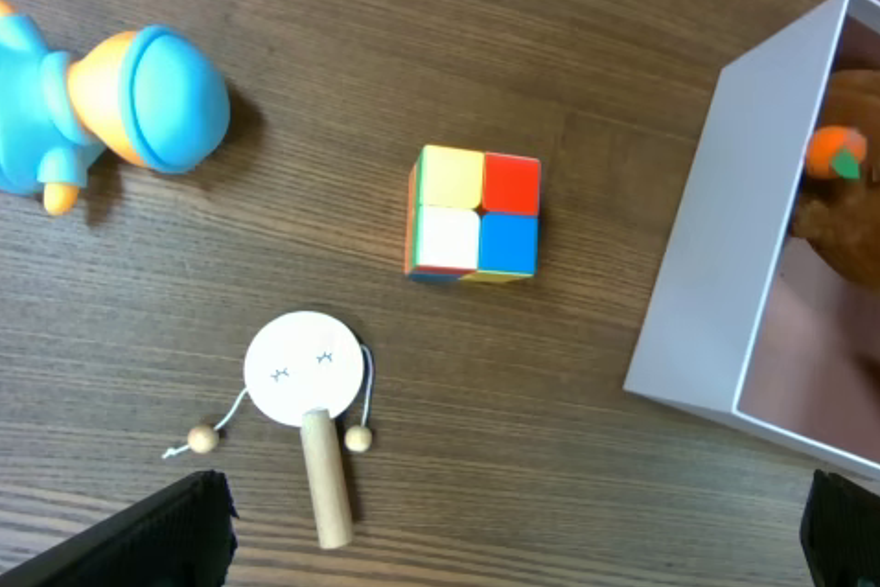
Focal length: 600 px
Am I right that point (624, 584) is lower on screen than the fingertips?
Yes.
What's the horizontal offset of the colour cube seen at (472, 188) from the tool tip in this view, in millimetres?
19 millimetres left.
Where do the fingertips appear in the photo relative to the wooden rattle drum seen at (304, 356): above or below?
Below.
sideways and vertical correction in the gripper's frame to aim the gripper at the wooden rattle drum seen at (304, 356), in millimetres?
94 millimetres left and 69 millimetres down.
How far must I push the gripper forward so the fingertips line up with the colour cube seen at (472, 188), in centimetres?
Approximately 16.7 centimetres.
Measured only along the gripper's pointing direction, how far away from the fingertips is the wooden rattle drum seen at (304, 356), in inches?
Approximately 5.9 inches.
